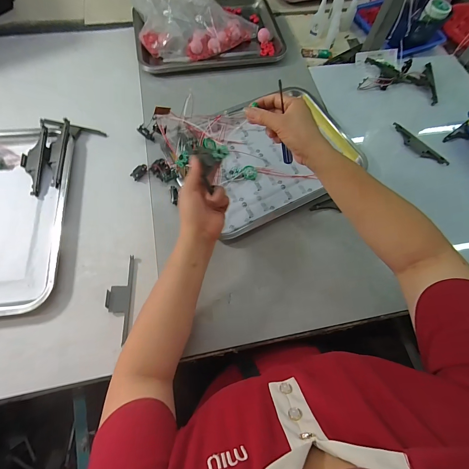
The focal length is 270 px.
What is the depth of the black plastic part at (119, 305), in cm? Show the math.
Edge pixels: (130, 256), (122, 345)
Physical size ≈ 13.9 cm
Size in pixels = √((130 − 122)² + (345 − 256)²) = 89 px
Distance = focal length × physical size ÷ size in pixels = 270 × 13.9 ÷ 89 = 42.2 cm
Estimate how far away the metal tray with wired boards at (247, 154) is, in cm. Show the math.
Edge pixels: (177, 184), (325, 111)
Physical size ≈ 32.1 cm
Size in pixels = √((325 − 177)² + (184 − 111)²) = 165 px
Distance = focal length × physical size ÷ size in pixels = 270 × 32.1 ÷ 165 = 52.5 cm
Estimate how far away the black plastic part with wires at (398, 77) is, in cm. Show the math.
Edge pixels: (359, 83), (438, 101)
Physical size ≈ 19.2 cm
Size in pixels = √((438 − 359)² + (101 − 83)²) = 81 px
Distance = focal length × physical size ÷ size in pixels = 270 × 19.2 ÷ 81 = 64.0 cm
